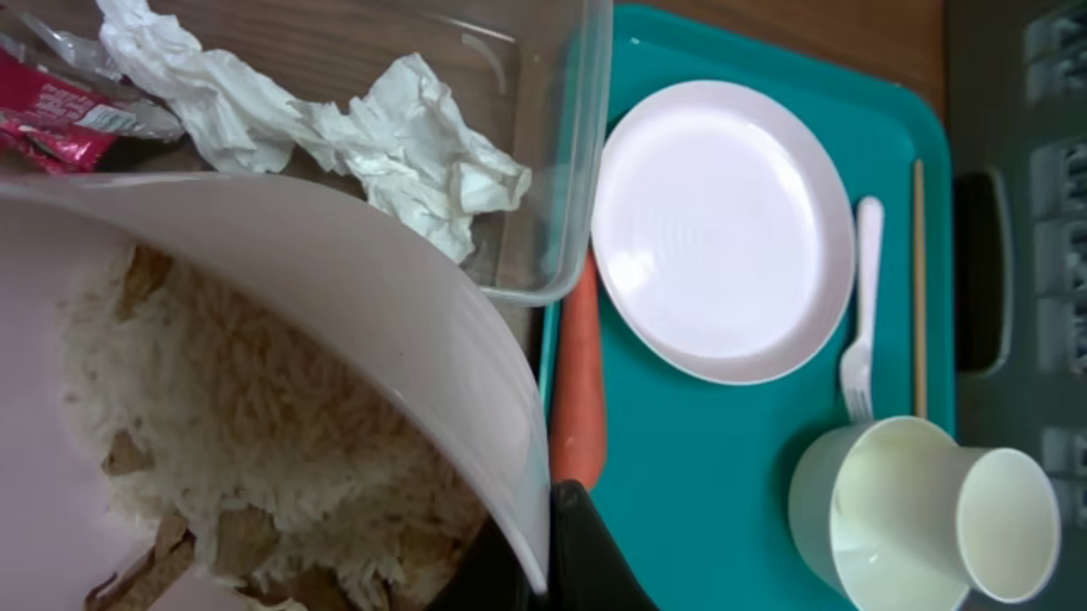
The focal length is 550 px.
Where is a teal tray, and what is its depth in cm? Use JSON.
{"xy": [707, 442], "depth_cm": 33.3}
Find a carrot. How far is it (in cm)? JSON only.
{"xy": [580, 421], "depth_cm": 28.0}
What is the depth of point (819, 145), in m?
0.35
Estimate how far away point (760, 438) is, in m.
0.34
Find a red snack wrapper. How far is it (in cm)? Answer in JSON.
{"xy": [46, 119], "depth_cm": 23.7}
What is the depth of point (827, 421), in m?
0.36
